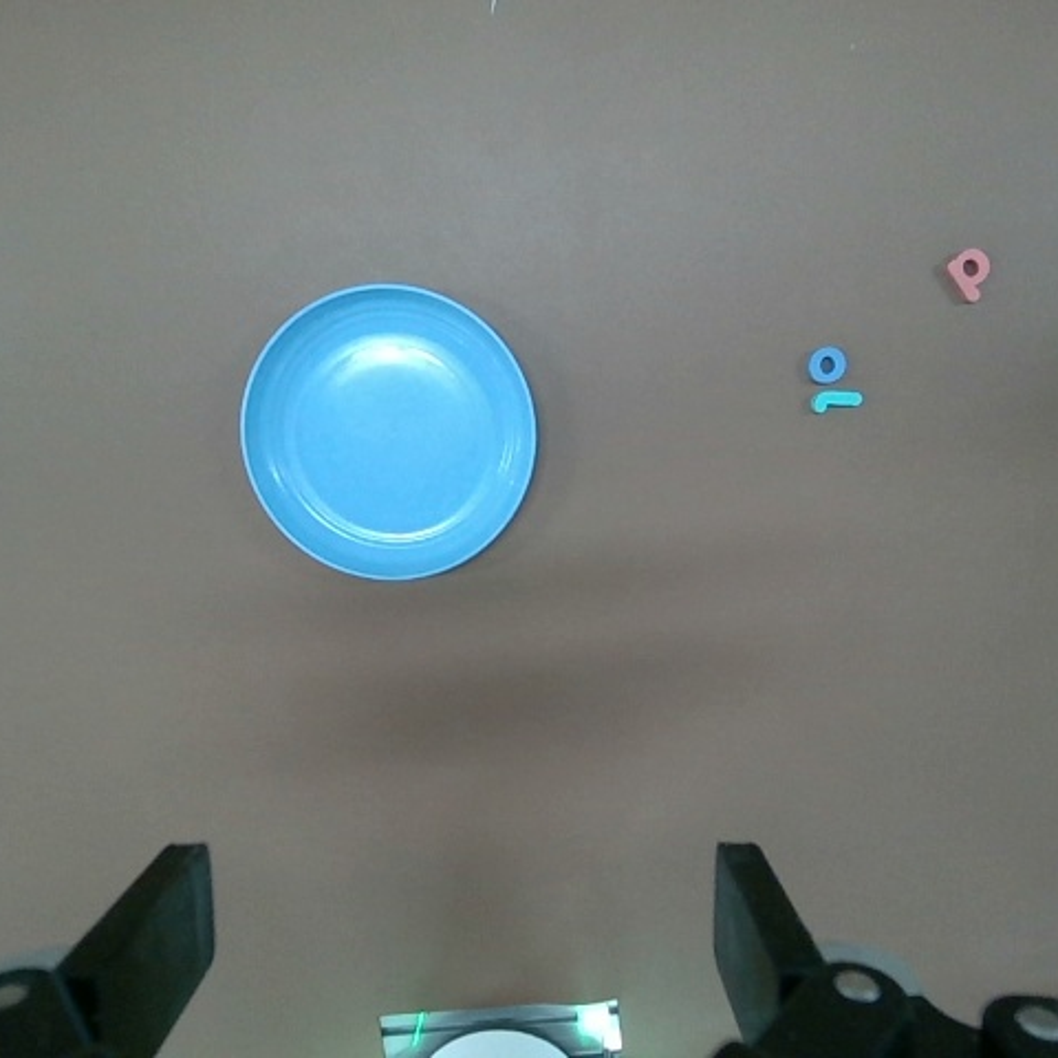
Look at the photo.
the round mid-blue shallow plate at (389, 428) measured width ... 19.7 centimeters
